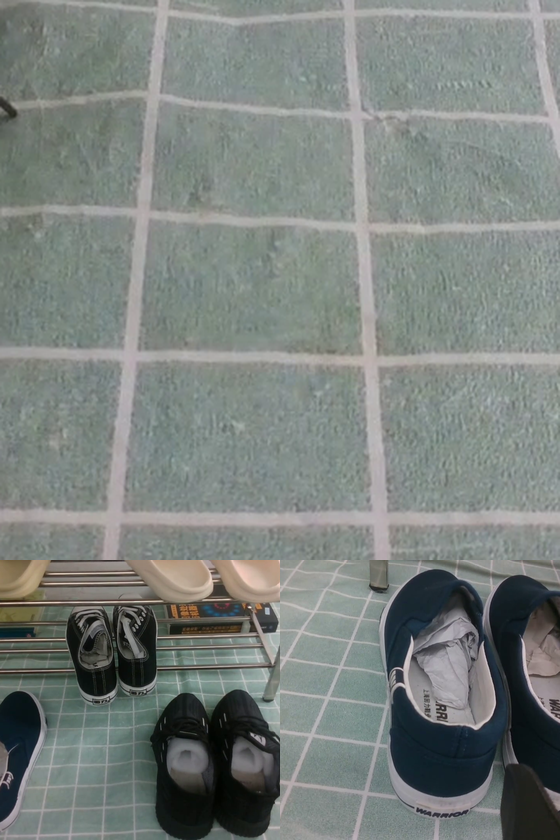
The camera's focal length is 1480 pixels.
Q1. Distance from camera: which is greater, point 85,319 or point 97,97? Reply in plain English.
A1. The farther one is point 97,97.

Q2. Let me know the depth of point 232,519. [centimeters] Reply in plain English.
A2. 26.7 cm.

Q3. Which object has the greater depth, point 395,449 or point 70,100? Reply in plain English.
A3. Looks like point 70,100.

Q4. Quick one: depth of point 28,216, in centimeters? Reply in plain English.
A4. It's 32.3 cm away.

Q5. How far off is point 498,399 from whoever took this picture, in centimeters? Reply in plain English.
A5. 28.9 cm or so.

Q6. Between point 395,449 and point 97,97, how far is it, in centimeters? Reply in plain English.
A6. Roughly 12.4 cm.

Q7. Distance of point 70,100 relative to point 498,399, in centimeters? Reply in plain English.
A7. Looks like 12.9 cm.

